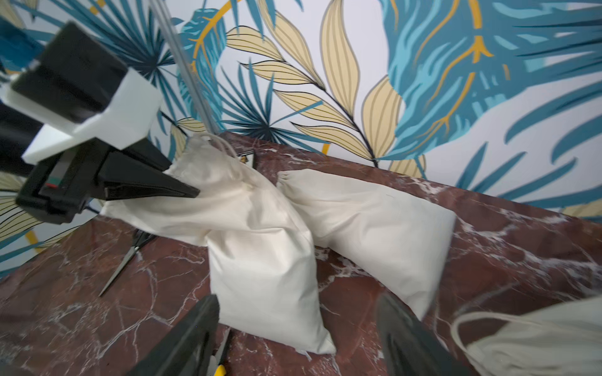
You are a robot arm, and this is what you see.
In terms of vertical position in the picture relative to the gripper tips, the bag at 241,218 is further up.
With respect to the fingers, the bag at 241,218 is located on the left.
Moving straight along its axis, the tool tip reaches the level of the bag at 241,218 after 13cm.
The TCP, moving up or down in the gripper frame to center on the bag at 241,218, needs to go 5cm down.
